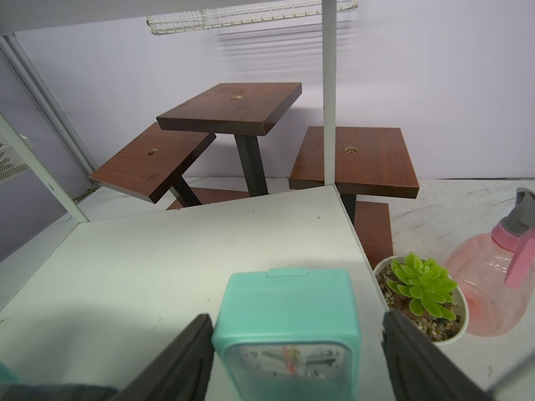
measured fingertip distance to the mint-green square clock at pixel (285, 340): 1.1 centimeters.
